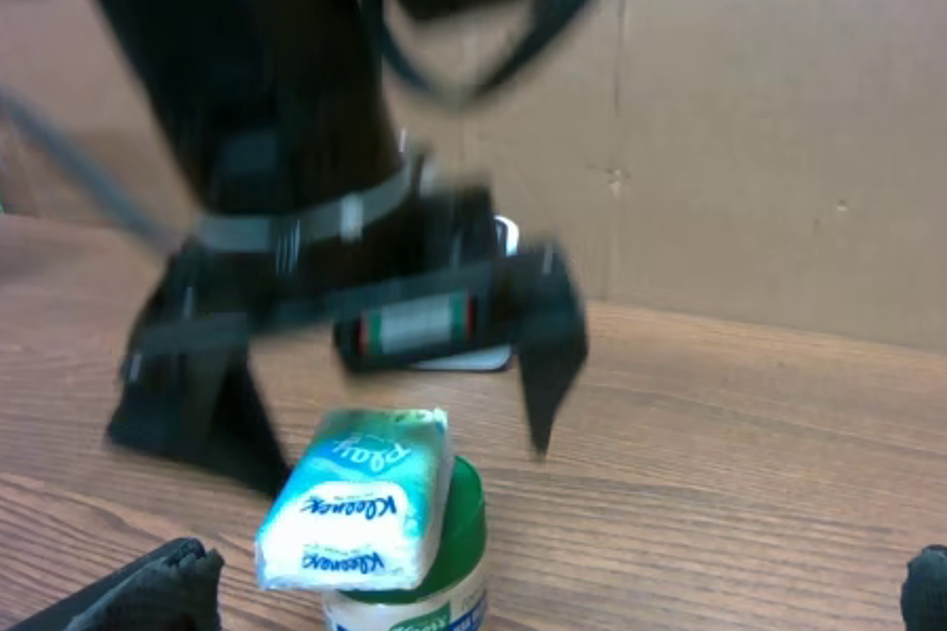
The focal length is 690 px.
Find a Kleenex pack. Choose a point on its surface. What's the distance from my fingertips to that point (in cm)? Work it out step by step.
Where the fingertips would meet: at (576, 577), depth ~ 9.5 cm
Kleenex pack: at (346, 539), depth ~ 21.0 cm
Forward = object depth - fingertip depth = 21.0 - 9.5 = 11.5 cm
Right of the fingertips ~ -7.1 cm
Down from the fingertips ~ 3.1 cm
Total distance = sqrt(forward**2 + right**2 + down**2) = sqrt(11.5**2 + (-7.1)**2 + 3.1**2) = 13.9 cm
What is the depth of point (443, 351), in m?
0.192
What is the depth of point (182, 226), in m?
0.814
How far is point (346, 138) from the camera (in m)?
0.168
